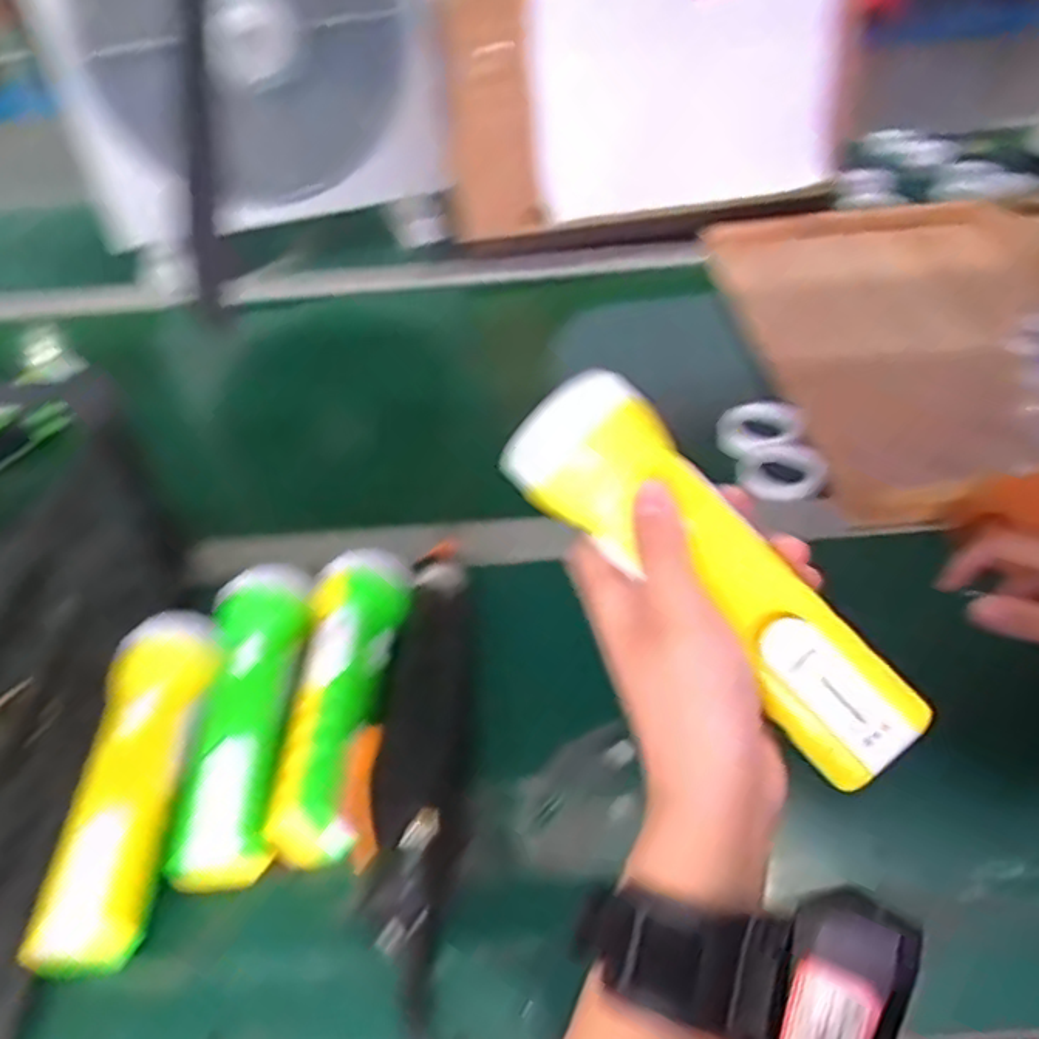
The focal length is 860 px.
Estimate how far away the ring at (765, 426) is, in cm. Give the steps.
Endpoints: (716, 440), (800, 416)
True span ≈ 7.1 cm
Span in the image = √((800 - 716)² + (440 - 416)²) = 87 px
Depth = focal length · true span / span in the image = 860 · 7.1 / 87 = 70.2 cm
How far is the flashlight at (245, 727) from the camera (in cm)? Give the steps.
Endpoints: (276, 564), (212, 892)
True span ≈ 18.1 cm
Span in the image = √((276 - 212)² + (892 - 564)²) = 334 px
Depth = focal length · true span / span in the image = 860 · 18.1 / 334 = 46.6 cm
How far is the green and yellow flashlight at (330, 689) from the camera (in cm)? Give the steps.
Endpoints: (370, 549), (299, 870)
True span ≈ 17.9 cm
Span in the image = √((370 - 299)² + (870 - 549)²) = 329 px
Depth = focal length · true span / span in the image = 860 · 17.9 / 329 = 46.8 cm
